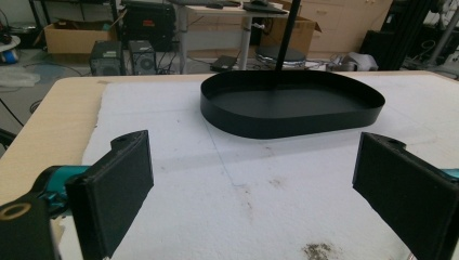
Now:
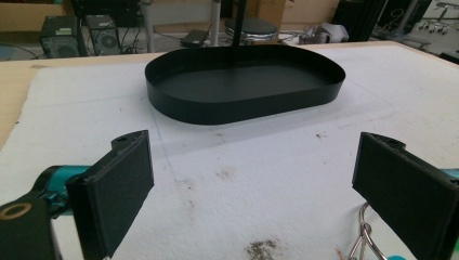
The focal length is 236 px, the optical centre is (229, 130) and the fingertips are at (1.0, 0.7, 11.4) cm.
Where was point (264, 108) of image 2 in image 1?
[307, 127]
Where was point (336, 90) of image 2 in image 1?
[375, 114]
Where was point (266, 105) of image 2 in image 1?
[311, 124]
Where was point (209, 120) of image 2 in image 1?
[257, 135]
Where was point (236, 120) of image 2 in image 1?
[282, 136]
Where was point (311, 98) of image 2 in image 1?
[351, 120]
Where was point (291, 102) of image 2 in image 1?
[334, 122]
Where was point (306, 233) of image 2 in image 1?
[359, 241]
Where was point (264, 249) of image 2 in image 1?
[320, 251]
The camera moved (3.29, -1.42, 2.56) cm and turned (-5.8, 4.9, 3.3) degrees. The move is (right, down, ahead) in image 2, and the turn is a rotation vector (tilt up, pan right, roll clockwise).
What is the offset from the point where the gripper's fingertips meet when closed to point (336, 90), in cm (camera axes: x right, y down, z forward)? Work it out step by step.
In image 1: (375, 114)
Lens distortion: small, but the parallax is too slight for a reliable depth
Depth by eye ≈ 32.6 cm
Right of the camera = (x − centre x) × depth / focal length = (336 − 229) × 32.6 / 236 = 14.8 cm
Down from the camera = (y − centre y) × depth / focal length = (90 − 130) × 32.6 / 236 = -5.5 cm
From the fingertips = (right, down, depth) − fingertips = (14.8, -5.5, 32.6) − (1.0, 0.7, 11.4) = (13.8, -6.2, 21.2) cm
Between the fingers? no
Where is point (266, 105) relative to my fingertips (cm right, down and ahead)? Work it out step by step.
In image 1: (311, 124)
Lens distortion: small
With the camera's turn undone = (311, 124) rotated by (5.8, -4.9, -3.3) degrees = (288, 96)
Parallax in x = 288 − 266 = 22 px
Pixels from centre = 288 − 229 = 59 px
Depth = (focal length × move right − pixels from centre × move ahead) / parallax = (236 × 3.29 − 59 × 2.56) / 22 = (776.44 − 151.04) / 22 = 625.4 / 22 = 28.4 cm
Right of the camera = (x − centre x) × depth / focal length = (266 − 229) × 28.4 / 236 = 4.5 cm
Down from the camera = (y − centre y) × depth / focal length = (105 − 130) × 28.4 / 236 = -3.0 cm
From the fingertips = (right, down, depth) − fingertips = (4.5, -3.0, 28.4) − (1.0, 0.7, 11.4) = (3.5, -3.7, 17.0) cm
Between the fingers? no
